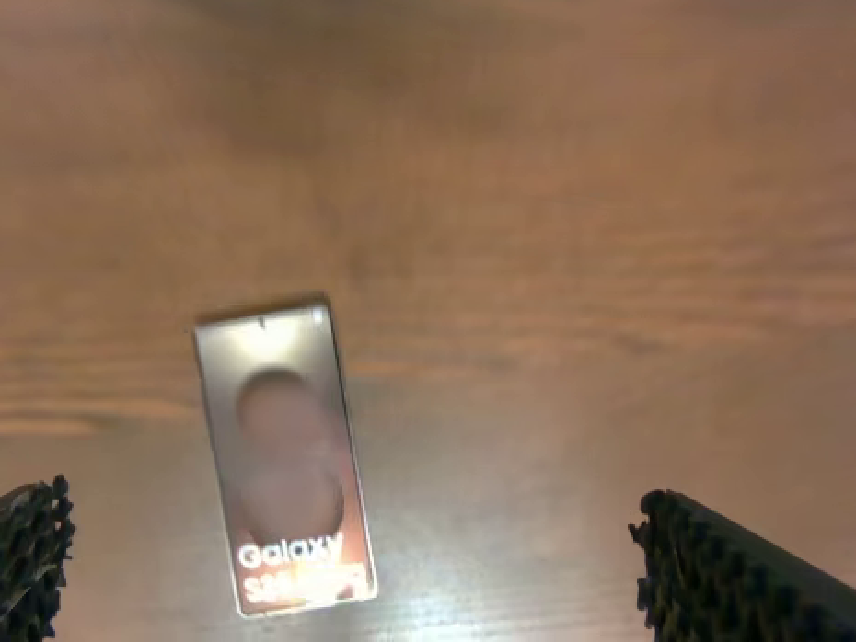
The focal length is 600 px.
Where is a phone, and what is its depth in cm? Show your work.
Location: (267, 355)
Endpoints: (218, 469), (352, 447)
Apparent size = √((352 − 218)² + (469 − 447)²) = 136 px
Physical size ≈ 7.6 cm
Depth = focal length × physical size ÷ apparent size = 600 × 7.6 ÷ 136 = 33.5 cm
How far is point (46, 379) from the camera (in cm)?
33.0
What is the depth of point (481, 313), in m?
0.345
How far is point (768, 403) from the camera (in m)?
0.356
